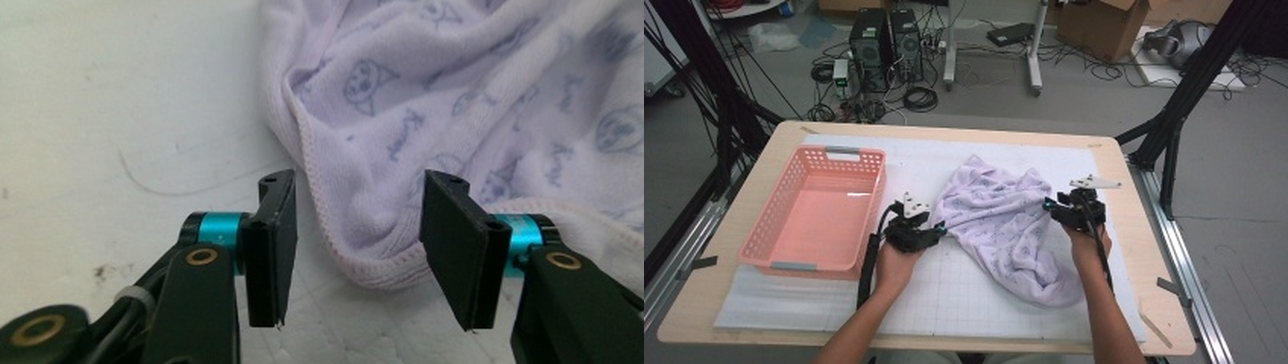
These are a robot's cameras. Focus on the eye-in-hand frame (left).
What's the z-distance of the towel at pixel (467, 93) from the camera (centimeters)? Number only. 15.4
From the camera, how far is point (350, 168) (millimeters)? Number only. 116
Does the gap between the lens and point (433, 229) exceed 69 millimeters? yep
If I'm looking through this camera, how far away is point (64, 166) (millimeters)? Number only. 146
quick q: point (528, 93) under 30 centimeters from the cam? yep
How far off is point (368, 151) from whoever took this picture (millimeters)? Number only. 134
